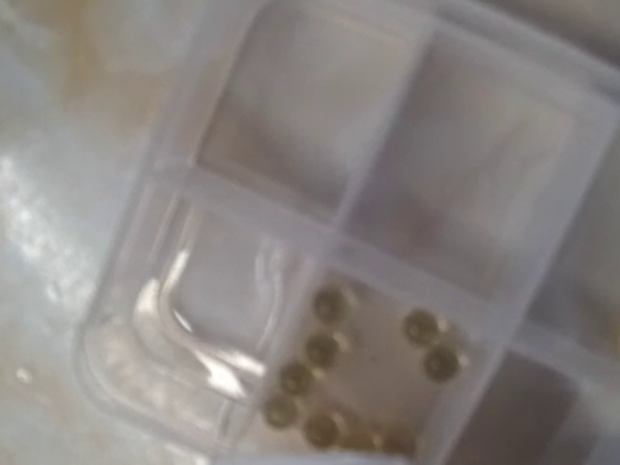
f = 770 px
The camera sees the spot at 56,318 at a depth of 122 mm.
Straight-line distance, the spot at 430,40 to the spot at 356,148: 19 mm.
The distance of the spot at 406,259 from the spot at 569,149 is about 28 mm.
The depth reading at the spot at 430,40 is 109 mm.
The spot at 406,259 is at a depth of 113 mm.
